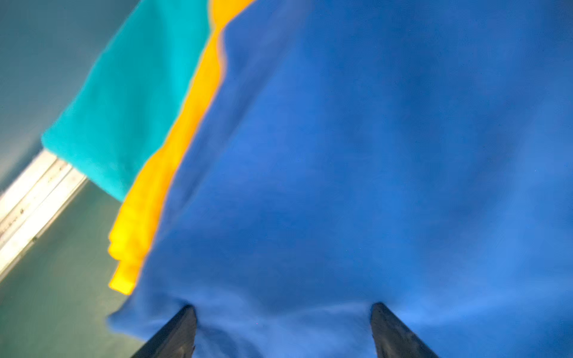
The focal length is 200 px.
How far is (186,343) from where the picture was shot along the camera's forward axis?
0.081 m

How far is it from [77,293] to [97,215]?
0.170 feet

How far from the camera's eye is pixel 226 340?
0.329 ft

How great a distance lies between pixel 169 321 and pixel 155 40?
13.0 cm

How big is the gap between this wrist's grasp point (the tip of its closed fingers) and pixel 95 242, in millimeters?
123

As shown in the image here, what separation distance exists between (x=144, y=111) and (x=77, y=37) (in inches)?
1.85

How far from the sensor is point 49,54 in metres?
0.105

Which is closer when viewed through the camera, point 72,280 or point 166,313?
point 166,313

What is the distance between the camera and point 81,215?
0.401 ft

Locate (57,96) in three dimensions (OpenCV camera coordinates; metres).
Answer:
(-0.122, -0.043, 0.108)

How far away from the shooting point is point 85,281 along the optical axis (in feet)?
0.423

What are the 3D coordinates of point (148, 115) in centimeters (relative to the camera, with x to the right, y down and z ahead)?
(-7.7, -3.5, 11.4)

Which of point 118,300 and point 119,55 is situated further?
point 118,300

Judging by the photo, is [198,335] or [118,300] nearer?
[198,335]

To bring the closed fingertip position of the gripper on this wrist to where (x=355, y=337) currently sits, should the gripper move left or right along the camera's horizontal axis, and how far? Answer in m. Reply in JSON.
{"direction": "right", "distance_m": 0.036}

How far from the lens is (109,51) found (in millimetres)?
108

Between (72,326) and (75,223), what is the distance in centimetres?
6.7

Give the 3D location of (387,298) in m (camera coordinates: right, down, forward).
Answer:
(0.049, 0.051, 0.094)

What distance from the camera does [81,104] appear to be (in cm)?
10.7

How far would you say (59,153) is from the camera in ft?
0.349

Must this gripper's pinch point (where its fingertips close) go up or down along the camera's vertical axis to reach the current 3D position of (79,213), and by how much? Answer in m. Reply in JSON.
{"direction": "up", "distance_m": 0.033}

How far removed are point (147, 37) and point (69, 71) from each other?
0.147 ft

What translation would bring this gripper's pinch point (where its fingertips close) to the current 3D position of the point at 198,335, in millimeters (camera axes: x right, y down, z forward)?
(-41, 19, 3)

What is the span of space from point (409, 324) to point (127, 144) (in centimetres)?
17.3

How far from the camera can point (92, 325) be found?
0.438 ft
